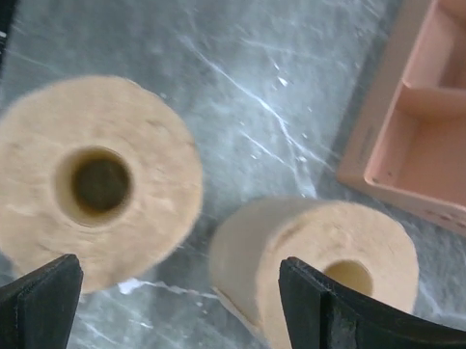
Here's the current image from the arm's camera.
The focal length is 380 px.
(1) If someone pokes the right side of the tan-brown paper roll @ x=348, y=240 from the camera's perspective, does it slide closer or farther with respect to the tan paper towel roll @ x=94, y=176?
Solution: Closer.
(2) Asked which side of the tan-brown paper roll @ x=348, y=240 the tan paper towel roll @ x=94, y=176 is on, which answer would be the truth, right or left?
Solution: Left.
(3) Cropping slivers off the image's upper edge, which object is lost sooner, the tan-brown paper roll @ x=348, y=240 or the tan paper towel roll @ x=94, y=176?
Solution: The tan paper towel roll.
